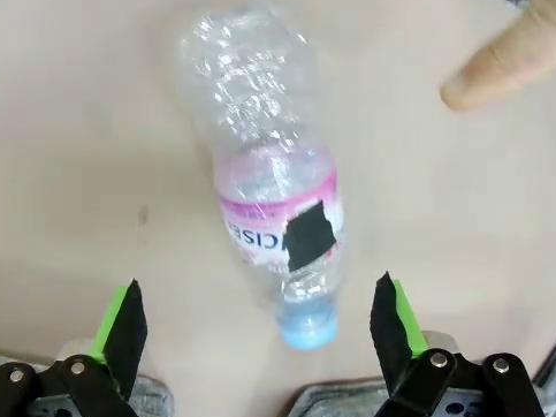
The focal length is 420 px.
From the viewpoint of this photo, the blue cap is 20.9 centimetres away.
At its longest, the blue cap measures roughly 3.0 centimetres.
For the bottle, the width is 5.0 centimetres.
